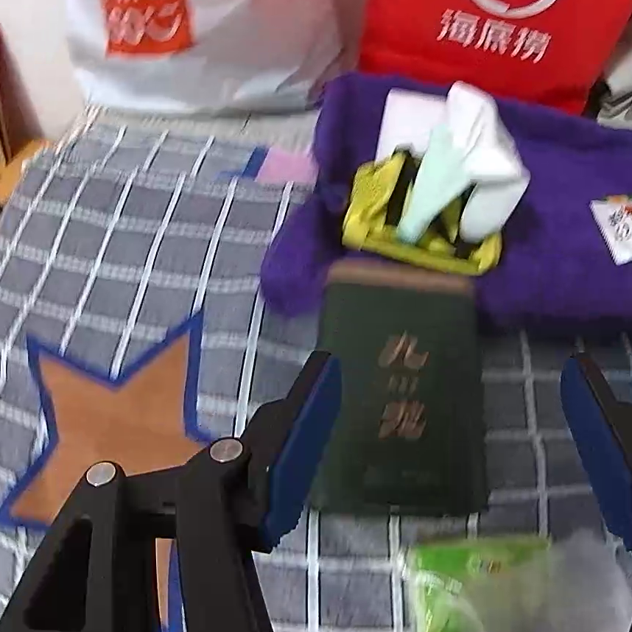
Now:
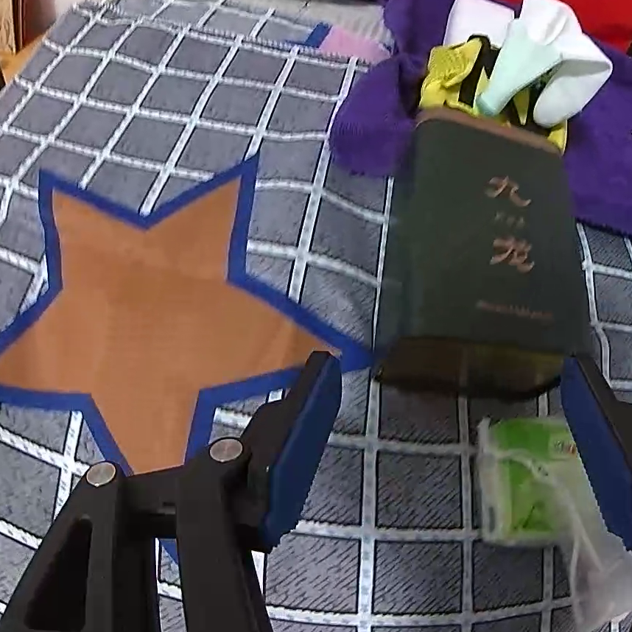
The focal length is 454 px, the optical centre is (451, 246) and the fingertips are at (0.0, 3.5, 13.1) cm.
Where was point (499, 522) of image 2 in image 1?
[420, 628]
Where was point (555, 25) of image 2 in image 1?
[474, 130]
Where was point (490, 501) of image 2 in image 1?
[413, 611]
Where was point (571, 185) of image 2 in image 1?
[509, 296]
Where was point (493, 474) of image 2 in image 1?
[414, 590]
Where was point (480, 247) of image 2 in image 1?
[372, 417]
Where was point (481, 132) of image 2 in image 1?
[381, 288]
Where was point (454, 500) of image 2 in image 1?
[386, 606]
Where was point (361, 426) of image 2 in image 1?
[303, 548]
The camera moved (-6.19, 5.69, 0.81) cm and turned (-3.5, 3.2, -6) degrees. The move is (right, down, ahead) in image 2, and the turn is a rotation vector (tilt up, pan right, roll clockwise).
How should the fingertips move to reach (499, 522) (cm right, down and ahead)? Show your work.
In image 1: (420, 628)
Lens distortion: too large to triangulate
Depth ≈ 15.9 cm
Right of the camera ≈ 1.9 cm
Down from the camera ≈ 11.2 cm
From the fingertips = (right, down, depth) - fingertips = (1.9, 11.2, 15.9) - (0.0, 3.5, 13.1) = (1.9, 7.7, 2.8) cm
Would the fingertips close on that exact spot? no
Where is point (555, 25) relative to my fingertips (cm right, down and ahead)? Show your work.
In image 1: (474, 130)
Lens distortion: too large to triangulate
Depth ≈ 27.8 cm
Right of the camera ≈ 7.1 cm
Down from the camera ≈ -15.1 cm
From the fingertips = (right, down, depth) - fingertips = (7.1, -15.1, 27.8) - (0.0, 3.5, 13.1) = (7.1, -18.6, 14.7) cm
Would the fingertips close on that exact spot? no
